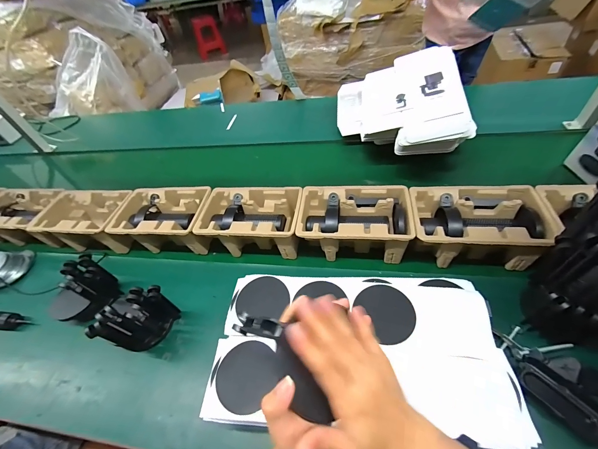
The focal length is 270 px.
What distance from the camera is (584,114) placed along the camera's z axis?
2.429 ft

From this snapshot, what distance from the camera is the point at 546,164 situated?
2.504ft

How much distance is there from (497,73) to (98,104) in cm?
247.7

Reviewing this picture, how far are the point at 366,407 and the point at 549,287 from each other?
35.7cm

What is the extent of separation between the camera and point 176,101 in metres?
2.351

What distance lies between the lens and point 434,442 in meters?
0.249

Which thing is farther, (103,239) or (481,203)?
(103,239)

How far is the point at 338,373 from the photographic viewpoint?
0.228 m

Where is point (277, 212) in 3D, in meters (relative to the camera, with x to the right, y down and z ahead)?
(-0.049, -0.027, 0.619)

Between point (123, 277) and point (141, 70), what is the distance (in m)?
2.202

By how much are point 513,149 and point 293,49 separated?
5.181 feet

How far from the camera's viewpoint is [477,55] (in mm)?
1222

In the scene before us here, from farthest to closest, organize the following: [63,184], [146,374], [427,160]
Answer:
1. [63,184]
2. [427,160]
3. [146,374]

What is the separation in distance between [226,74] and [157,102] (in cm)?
70.0

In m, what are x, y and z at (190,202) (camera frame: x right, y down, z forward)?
(-0.263, -0.052, 0.651)

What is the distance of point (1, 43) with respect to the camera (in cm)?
167.5

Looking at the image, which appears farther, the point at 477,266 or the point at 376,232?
the point at 477,266

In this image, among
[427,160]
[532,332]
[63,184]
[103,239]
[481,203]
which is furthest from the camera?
[63,184]

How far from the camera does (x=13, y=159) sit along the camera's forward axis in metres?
1.402

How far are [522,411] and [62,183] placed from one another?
2.159 metres

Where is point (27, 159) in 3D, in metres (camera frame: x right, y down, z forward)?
(-1.438, -0.343, 1.423)

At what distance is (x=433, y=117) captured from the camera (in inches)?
27.79

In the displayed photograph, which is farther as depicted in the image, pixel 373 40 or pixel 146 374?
pixel 373 40
